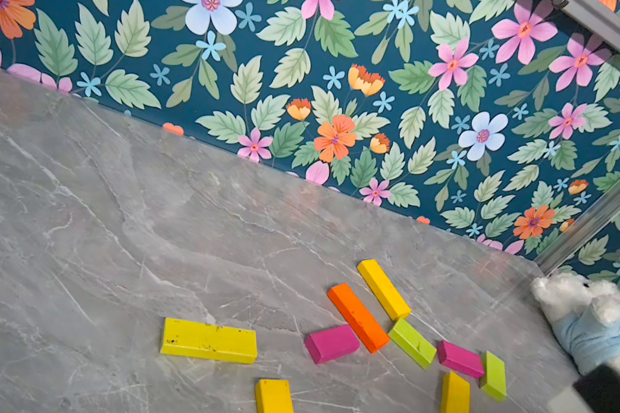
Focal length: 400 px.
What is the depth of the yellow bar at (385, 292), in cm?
52.6
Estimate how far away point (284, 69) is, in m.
0.60
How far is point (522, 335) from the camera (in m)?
0.65
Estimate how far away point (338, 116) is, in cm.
65.0
